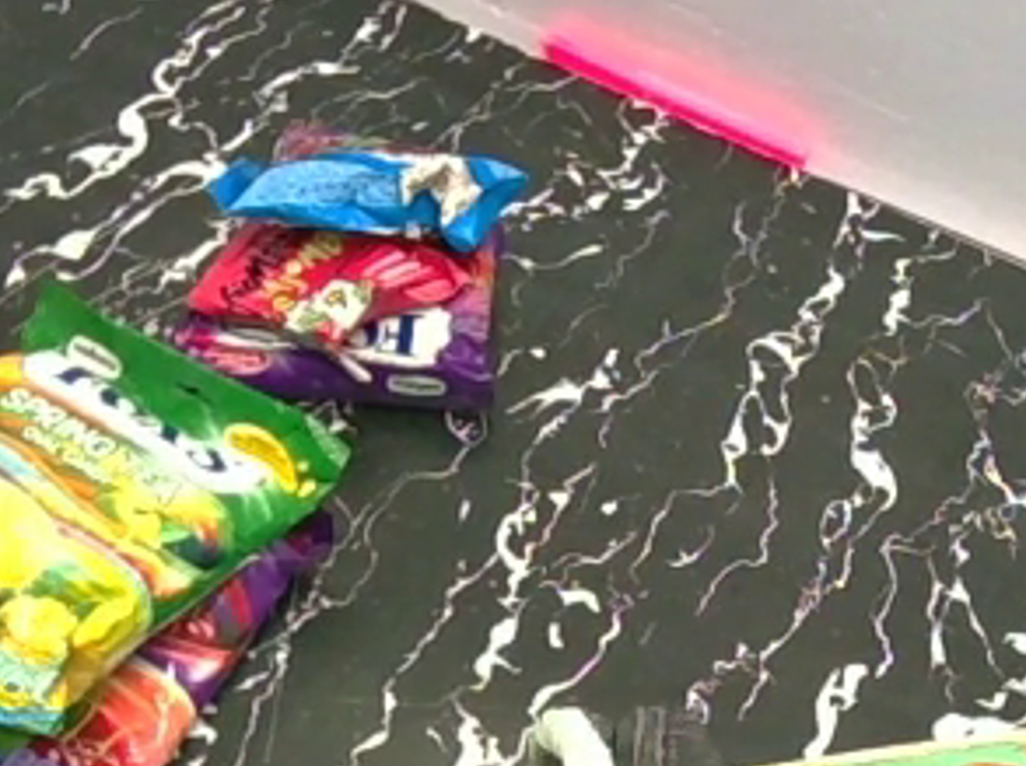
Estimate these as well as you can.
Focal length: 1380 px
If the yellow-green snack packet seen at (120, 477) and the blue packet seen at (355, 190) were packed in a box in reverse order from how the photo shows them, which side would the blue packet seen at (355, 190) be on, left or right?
left
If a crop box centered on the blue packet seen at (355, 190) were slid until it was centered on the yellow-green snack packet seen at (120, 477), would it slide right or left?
left
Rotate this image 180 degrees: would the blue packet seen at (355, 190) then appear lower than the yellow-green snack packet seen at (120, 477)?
yes
